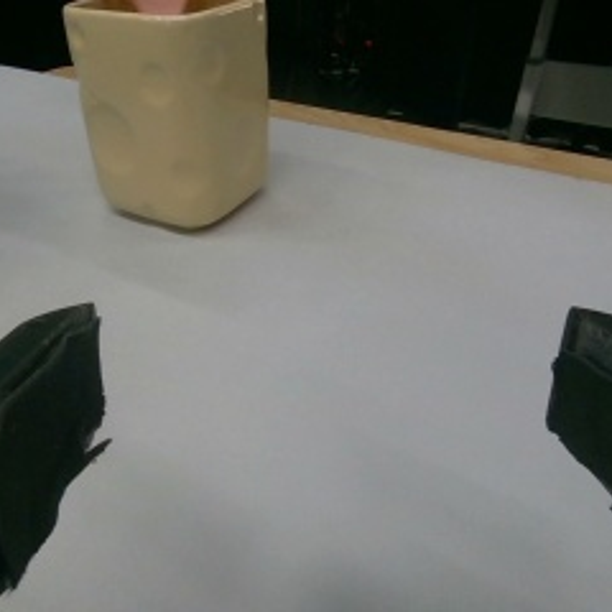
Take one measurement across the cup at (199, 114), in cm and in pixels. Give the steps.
Actual size ≈ 9.7 cm
Edges: (85, 114), (266, 114)
Size in pixels = 266 − 85 = 181 px
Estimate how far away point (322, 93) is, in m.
1.723
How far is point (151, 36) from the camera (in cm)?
24.5
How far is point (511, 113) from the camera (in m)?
1.598
